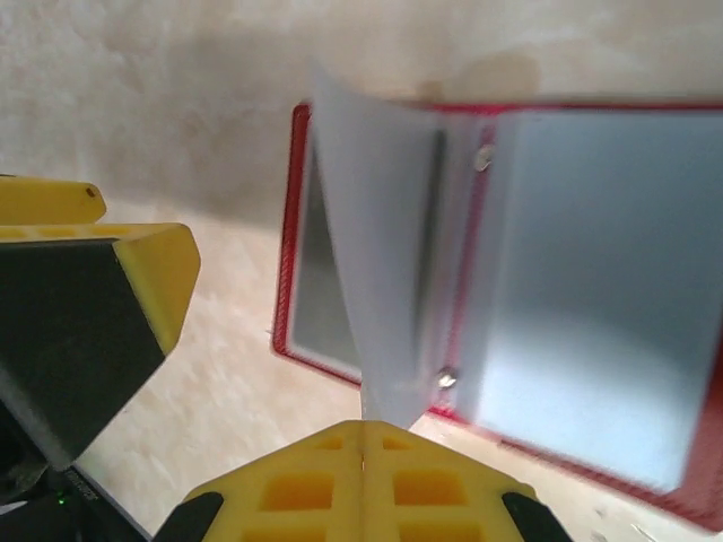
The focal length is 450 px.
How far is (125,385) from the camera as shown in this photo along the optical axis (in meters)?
0.114

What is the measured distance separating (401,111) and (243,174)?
3.47 inches

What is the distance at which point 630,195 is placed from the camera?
118mm

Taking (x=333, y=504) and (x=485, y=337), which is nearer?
(x=333, y=504)

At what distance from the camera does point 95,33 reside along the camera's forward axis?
0.265 metres

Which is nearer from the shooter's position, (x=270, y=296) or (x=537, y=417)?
(x=537, y=417)

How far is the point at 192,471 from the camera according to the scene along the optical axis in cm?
25.5

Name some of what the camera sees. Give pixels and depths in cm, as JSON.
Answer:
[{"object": "open card holder", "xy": [296, 238], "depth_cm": 18.8}, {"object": "pale grey-blue inner pocket leaf", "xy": [379, 271], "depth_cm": 14.3}]

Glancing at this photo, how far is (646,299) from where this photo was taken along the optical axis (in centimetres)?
11.8

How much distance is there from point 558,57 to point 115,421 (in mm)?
332

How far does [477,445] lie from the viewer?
0.497ft

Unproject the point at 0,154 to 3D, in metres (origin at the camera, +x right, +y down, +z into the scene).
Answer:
(-0.307, -0.103, 0.373)

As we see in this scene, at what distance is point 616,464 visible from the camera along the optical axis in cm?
12.6

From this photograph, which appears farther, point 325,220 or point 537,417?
point 325,220

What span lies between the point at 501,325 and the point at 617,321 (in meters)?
0.033

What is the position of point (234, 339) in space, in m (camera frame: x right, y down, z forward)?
(-0.063, 0.031, 0.220)

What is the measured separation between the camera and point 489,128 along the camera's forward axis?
0.137m

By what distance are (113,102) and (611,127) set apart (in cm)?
26.7
